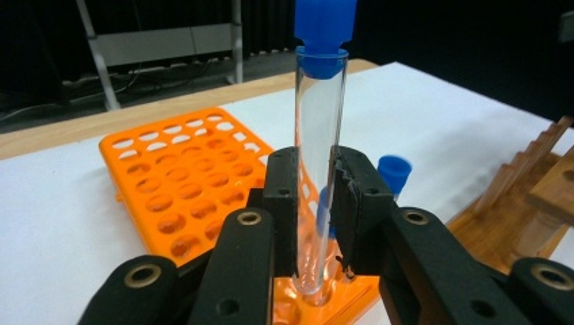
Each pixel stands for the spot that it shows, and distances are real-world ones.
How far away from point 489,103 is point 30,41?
1654 millimetres

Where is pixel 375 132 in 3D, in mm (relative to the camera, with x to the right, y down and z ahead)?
(121, -42, 401)

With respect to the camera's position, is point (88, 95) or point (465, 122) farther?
point (88, 95)

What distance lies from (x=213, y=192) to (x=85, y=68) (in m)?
2.114

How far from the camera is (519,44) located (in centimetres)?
81.2

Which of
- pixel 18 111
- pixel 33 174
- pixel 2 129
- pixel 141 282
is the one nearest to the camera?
pixel 141 282

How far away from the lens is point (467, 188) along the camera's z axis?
1.044 ft

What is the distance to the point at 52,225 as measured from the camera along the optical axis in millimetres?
240

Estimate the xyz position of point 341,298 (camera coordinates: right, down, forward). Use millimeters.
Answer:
(30, 74, 159)

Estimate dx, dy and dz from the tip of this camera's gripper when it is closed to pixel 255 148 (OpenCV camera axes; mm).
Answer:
(-40, -22, 171)

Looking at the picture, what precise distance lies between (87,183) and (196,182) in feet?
0.445

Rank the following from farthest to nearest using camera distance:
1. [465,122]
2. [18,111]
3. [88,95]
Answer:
[88,95], [18,111], [465,122]

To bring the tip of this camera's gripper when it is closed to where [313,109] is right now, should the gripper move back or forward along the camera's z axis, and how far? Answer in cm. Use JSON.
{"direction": "back", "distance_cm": 3.9}

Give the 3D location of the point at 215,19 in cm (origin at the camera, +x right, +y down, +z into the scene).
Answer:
(-50.5, -101.6, 207.3)

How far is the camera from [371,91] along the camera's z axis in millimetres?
508

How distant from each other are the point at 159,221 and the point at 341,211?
0.148m

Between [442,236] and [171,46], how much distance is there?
1.799 meters

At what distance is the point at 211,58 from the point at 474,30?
5.955 feet

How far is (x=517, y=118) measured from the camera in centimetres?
46.8

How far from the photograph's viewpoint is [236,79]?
1.903 meters

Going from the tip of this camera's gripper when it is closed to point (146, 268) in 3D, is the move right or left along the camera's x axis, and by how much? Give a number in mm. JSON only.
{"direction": "left", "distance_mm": 38}

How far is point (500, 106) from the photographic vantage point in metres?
0.501

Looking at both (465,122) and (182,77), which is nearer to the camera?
(465,122)

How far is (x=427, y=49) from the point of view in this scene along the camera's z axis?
3.503 feet

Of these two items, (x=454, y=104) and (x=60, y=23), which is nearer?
(x=454, y=104)

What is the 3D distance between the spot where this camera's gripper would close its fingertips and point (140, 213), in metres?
0.138

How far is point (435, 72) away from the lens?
1.056 m
